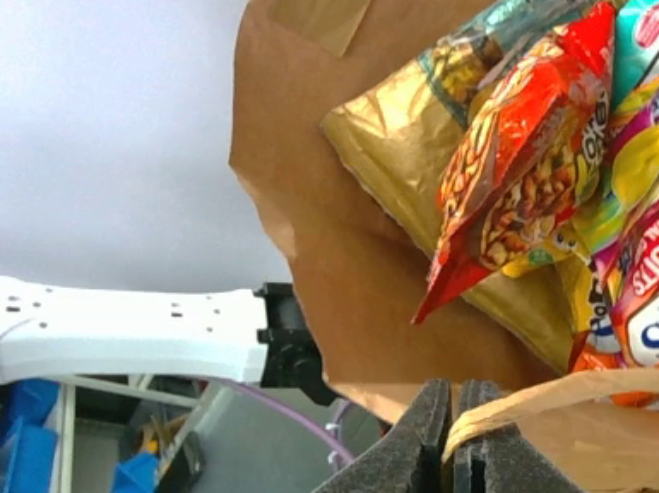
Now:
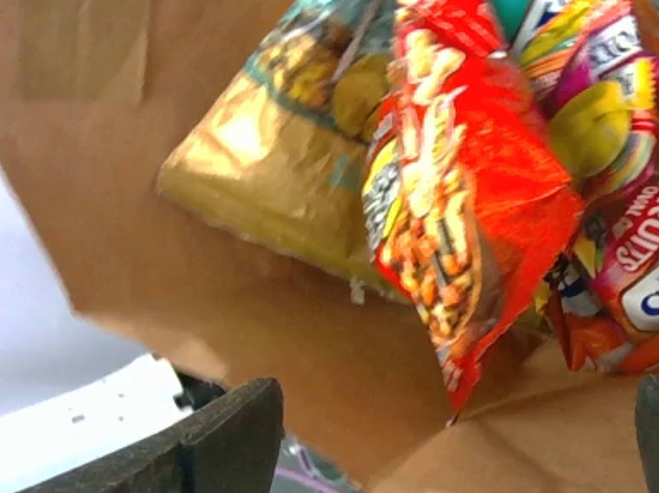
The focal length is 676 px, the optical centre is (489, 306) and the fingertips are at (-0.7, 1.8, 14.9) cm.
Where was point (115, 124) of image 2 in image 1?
[318, 63]
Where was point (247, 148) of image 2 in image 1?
[396, 116]
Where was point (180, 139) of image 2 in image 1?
[355, 96]
